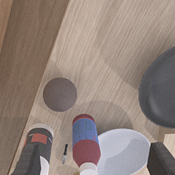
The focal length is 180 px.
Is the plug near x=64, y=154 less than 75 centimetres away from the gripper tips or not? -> Yes
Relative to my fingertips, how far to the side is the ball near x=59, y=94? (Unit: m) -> 0.038 metres to the left, roughly.
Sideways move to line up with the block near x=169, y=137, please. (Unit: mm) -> 202 millimetres to the right to line up with the block near x=169, y=137.
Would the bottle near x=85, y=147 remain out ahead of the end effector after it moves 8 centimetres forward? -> Yes
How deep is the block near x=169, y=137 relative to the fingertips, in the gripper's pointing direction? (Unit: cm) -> 25.0 centimetres from the fingertips.
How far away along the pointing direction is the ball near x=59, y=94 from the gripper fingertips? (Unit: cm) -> Still 20.7 centimetres.
